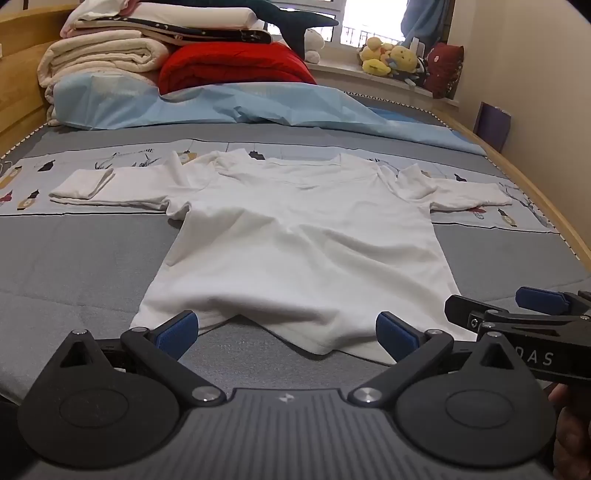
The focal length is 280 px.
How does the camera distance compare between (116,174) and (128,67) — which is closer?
(116,174)

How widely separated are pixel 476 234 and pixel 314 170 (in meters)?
0.39

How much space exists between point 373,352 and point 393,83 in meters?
1.50

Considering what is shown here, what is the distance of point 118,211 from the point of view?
430 mm

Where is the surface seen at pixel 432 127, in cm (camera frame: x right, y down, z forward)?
(65.2, -54.6, 105.7)

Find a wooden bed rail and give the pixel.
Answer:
(546, 206)

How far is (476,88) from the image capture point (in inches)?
46.22

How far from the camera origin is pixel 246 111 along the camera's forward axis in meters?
0.79

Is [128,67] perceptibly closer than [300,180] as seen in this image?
No

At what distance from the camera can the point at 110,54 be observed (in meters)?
0.68

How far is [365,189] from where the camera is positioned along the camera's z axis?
1.851ft

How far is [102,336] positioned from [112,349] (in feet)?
0.82

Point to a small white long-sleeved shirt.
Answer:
[295,236]

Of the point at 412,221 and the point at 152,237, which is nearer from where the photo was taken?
the point at 152,237

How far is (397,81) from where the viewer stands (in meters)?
1.27

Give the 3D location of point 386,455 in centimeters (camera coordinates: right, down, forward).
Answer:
(1.9, 4.1, 4.0)

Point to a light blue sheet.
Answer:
(229, 103)

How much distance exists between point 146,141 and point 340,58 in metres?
1.65

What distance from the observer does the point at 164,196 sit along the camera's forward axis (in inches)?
18.13

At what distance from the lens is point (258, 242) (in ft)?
1.33

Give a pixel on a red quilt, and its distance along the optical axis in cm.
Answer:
(229, 64), 75.4 cm
